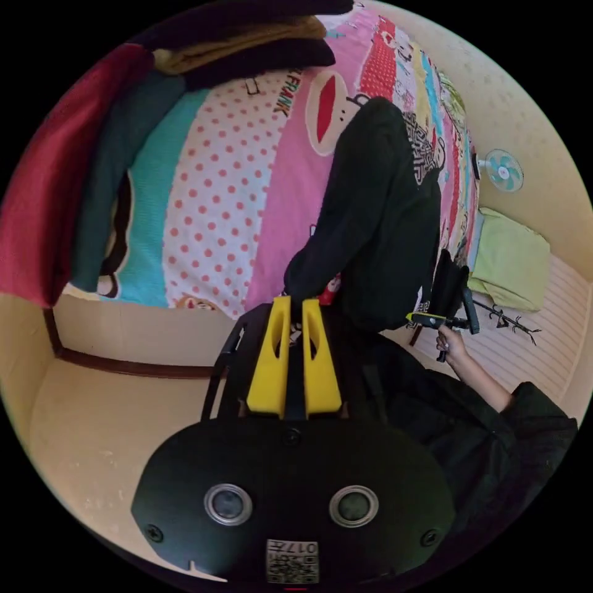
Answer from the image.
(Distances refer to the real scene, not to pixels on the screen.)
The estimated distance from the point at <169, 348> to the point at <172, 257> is one hundred centimetres.
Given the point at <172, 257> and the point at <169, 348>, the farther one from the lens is the point at <169, 348>.
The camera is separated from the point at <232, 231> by twenty centimetres.
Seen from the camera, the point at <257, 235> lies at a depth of twenty-two centimetres.
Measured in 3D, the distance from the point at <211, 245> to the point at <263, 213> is eight centimetres.
